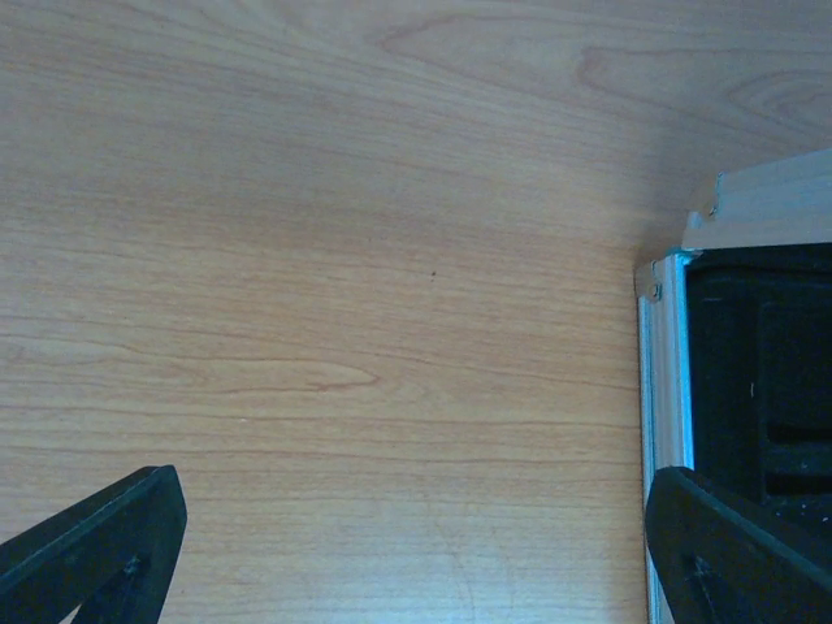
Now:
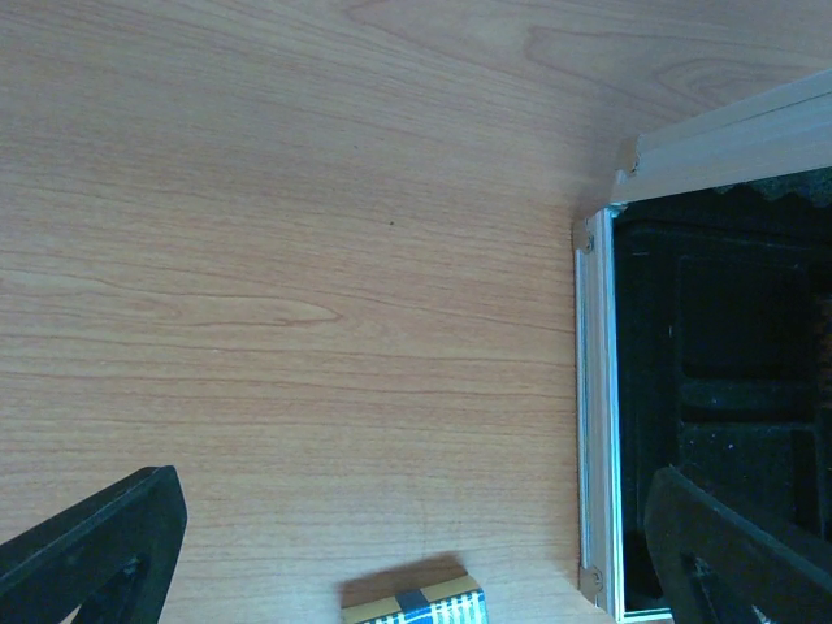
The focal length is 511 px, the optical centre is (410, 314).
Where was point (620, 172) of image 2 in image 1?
[695, 214]
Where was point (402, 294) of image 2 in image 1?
[446, 352]
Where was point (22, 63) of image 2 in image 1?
[46, 118]
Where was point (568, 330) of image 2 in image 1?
[632, 387]
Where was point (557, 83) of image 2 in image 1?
[615, 110]
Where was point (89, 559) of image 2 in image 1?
on the gripper
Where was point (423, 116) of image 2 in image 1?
[467, 153]
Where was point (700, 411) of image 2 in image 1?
[787, 479]
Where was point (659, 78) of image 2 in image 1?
[731, 97]
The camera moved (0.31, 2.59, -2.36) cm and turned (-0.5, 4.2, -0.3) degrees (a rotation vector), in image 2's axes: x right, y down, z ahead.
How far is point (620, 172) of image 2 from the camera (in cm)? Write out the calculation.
In image 1: (695, 214)
Lens distortion: small
With the camera's turn undone = (695, 214) rotated by (0.5, -4.2, 0.3) degrees = (649, 214)
Shift in y = 214 - 172 = 42 px
Pixels from centre = 214 - 314 = -100 px
Depth = (focal length × move down - pixels from centre × move ahead) / shift = (511 × 2.59 - (-100) × (-2.36)) / 42 = (1323.49 - 236) / 42 = 1087.49 / 42 = 25.9 cm
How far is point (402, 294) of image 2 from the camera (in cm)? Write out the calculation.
In image 1: (446, 352)
Lens distortion: small
With the camera's turn undone = (446, 352) rotated by (0.5, -4.2, 0.3) degrees = (408, 348)
Shift in y = 348 - 294 = 54 px
Pixels from centre = 348 - 314 = 34 px
Depth = (focal length × move down - pixels from centre × move ahead) / shift = (511 × 2.59 - 34 × (-2.36)) / 54 = (1323.49 - (-80.24)) / 54 = 1403.73 / 54 = 26.0 cm
